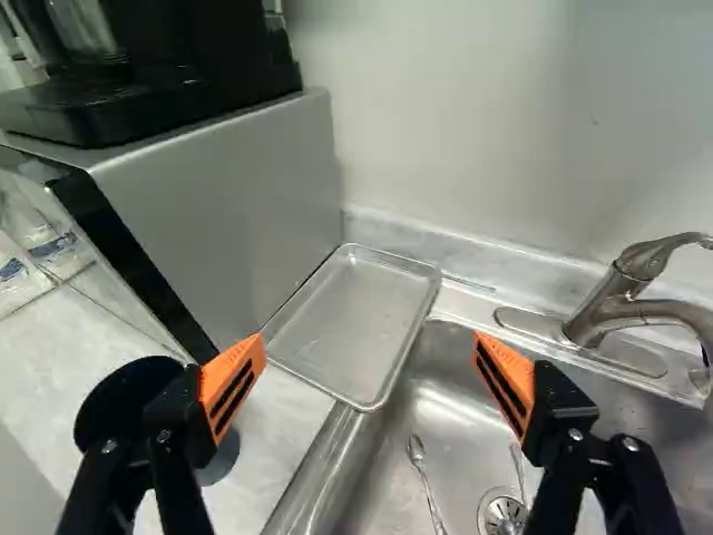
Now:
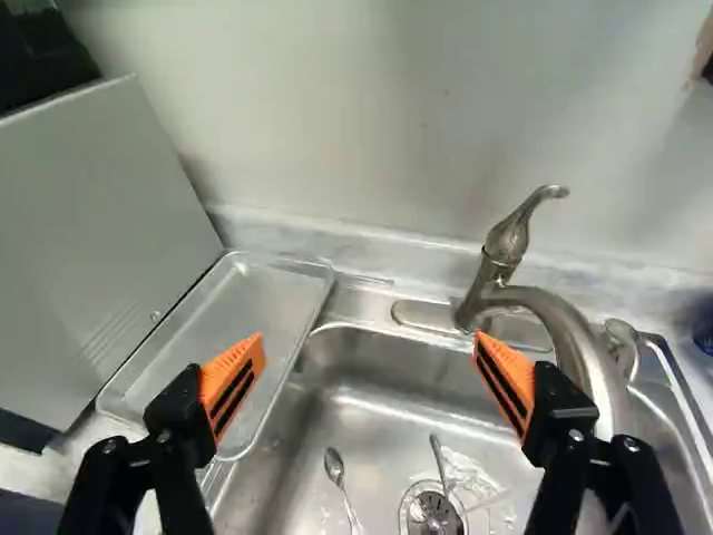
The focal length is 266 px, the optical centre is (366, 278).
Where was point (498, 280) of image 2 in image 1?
[627, 295]
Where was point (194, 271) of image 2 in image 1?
[322, 254]
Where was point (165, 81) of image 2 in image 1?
[337, 97]
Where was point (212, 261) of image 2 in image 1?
[332, 249]
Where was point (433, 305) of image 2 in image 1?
[535, 315]
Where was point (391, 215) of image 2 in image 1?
[507, 227]
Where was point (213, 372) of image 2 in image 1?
on the gripper
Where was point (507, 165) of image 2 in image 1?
[641, 193]
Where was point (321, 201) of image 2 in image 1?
[441, 208]
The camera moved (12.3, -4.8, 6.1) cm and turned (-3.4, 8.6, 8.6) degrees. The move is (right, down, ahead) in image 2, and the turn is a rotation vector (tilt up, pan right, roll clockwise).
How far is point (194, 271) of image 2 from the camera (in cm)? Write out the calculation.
Match in image 1: (322, 254)
Lens distortion: small
Corrected for the turn = (322, 254) rotated by (3.4, -8.6, -8.6) degrees = (275, 247)
Shift in x = 275 - 194 = 81 px
Pixels from centre = 275 - 366 = -91 px
Depth = (focal length · move right - pixels from centre · move ahead) / shift = (266 · 12.3 - (-91) · 6.1) / 81 = (3271.8 - (-555.1)) / 81 = 3826.9 / 81 = 47.2 cm
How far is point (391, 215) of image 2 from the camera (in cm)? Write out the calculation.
Match in image 1: (507, 227)
Lens distortion: small
Corrected for the turn = (507, 227) rotated by (3.4, -8.6, -8.6) degrees = (451, 197)
Shift in x = 451 - 391 = 60 px
Pixels from centre = 451 - 366 = 85 px
Depth = (focal length · move right - pixels from centre · move ahead) / shift = (266 · 12.3 - 85 · 6.1) / 60 = (3271.8 - 518.5) / 60 = 2753.3 / 60 = 45.9 cm
